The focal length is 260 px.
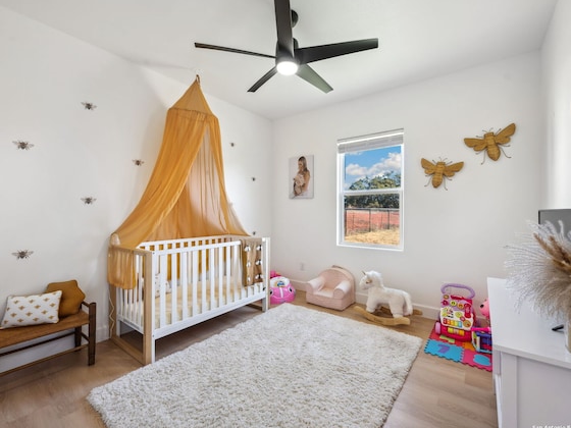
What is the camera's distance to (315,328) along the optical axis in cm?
252

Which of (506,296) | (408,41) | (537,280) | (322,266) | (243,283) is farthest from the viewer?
(322,266)

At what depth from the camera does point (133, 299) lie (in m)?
2.30

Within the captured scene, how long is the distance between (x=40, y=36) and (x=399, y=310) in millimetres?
3964

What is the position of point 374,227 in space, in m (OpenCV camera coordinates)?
(1.16, 0.18, 3.27)

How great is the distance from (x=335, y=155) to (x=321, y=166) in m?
0.26

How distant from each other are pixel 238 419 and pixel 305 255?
2.48 m

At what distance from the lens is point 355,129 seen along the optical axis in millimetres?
3305

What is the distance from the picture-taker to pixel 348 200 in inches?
138

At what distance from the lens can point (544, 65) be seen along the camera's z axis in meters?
2.08

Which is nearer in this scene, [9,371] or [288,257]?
[9,371]

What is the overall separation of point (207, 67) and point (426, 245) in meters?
3.02

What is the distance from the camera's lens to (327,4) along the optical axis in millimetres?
1777

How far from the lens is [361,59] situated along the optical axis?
241 centimetres

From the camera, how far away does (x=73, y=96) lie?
224 cm

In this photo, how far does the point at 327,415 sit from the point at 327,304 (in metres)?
1.62

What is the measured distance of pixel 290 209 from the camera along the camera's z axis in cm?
398

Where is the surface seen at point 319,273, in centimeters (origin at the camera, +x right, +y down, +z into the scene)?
(50, 86, 364)

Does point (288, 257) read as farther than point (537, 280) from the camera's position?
Yes

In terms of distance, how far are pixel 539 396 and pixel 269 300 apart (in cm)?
270

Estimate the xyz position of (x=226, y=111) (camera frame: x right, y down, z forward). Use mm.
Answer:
(-791, -1395, 3510)

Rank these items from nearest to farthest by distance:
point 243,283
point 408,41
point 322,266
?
point 408,41, point 243,283, point 322,266

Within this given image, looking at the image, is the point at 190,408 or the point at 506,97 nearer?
the point at 190,408
